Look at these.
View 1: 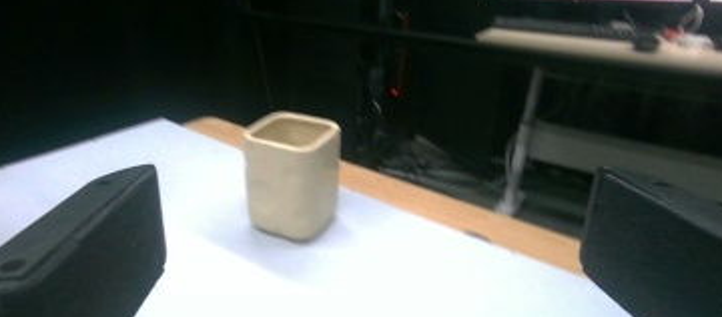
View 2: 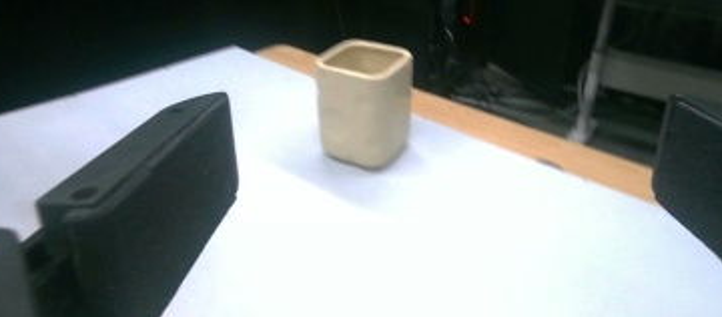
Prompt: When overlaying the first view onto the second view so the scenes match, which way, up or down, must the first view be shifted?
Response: up

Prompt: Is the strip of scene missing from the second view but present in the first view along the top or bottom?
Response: top

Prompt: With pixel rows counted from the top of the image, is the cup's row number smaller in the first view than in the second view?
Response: no

